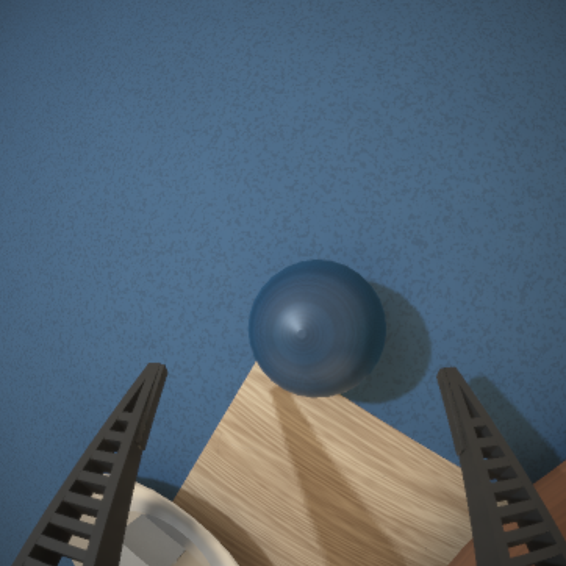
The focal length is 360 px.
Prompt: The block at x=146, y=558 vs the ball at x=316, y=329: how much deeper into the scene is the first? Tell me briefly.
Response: About 4.3 centimetres further away.

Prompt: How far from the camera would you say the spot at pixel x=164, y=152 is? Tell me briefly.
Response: It's roughly 21.1 centimetres from the lens.

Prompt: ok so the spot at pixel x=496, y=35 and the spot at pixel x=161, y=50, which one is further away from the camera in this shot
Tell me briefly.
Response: Probably the spot at pixel x=161, y=50.

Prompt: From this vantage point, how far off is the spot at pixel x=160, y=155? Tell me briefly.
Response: Depth: 21.2 centimetres.

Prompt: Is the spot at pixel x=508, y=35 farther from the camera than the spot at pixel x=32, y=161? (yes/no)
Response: No

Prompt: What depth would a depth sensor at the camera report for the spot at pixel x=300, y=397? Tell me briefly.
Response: Roughly 17.8 centimetres.

